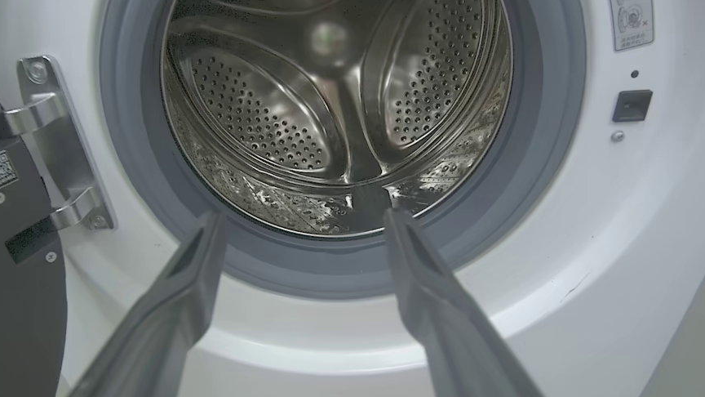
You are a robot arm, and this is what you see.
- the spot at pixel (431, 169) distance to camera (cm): 69.2
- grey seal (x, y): (553, 118)
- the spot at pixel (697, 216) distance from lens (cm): 32.0
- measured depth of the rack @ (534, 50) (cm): rack not visible
